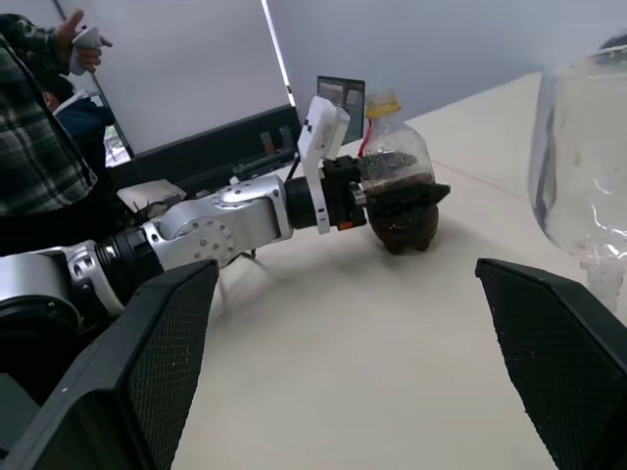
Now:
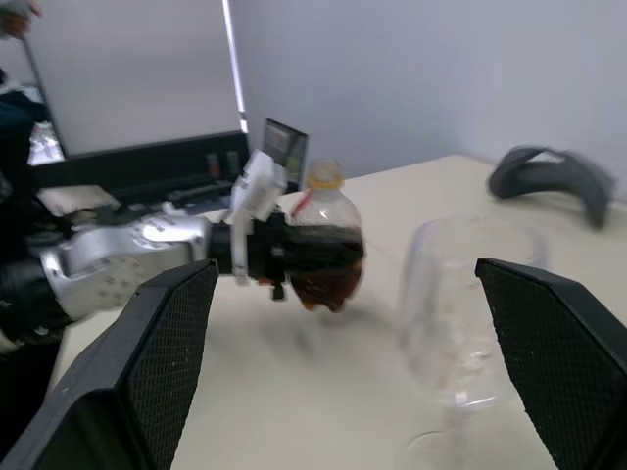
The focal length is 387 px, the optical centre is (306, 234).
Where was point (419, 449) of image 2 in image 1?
hidden
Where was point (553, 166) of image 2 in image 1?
out of view
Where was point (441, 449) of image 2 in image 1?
hidden
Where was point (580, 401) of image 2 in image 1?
on the gripper
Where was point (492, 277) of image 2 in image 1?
on the gripper
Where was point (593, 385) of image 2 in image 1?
on the gripper
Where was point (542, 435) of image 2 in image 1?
on the gripper
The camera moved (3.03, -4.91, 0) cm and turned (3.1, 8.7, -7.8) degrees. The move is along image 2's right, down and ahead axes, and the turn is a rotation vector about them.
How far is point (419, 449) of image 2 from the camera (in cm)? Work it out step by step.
In image 1: hidden, so can't triangulate
Depth by eye ≈ 27.9 cm
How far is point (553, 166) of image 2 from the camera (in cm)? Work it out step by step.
In image 1: out of view, so can't triangulate
Depth by eye ≈ 61.3 cm
